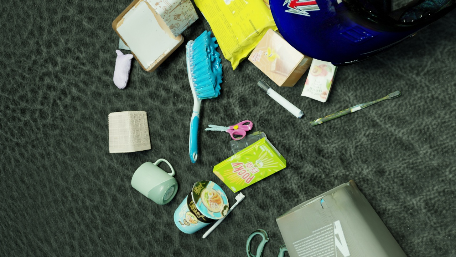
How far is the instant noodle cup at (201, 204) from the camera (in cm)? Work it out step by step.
Endpoints: (174, 220), (225, 193)
Actual size ≈ 14.8 cm
Apparent size = √((225 - 174)² + (220 - 193)²) = 58 px
Focal length ≈ 330 px
Distance = focal length × actual size / apparent size = 330 × 14.8 / 58 = 84.2 cm
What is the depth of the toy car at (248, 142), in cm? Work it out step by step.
Endpoints: (230, 148), (262, 131)
Actual size ≈ 8.6 cm
Apparent size = √((262 - 230)² + (148 - 131)²) = 36 px
Distance = focal length × actual size / apparent size = 330 × 8.6 / 36 = 78.8 cm
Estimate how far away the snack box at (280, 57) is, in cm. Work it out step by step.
Endpoints: (258, 42), (302, 75)
Actual size ≈ 11.6 cm
Apparent size = √((302 - 258)² + (75 - 42)²) = 55 px
Distance = focal length × actual size / apparent size = 330 × 11.6 / 55 = 69.6 cm
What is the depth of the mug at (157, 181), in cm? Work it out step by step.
Endpoints: (138, 167), (175, 195)
Actual size ≈ 12.8 cm
Apparent size = √((175 - 138)² + (195 - 167)²) = 46 px
Distance = focal length × actual size / apparent size = 330 × 12.8 / 46 = 91.8 cm
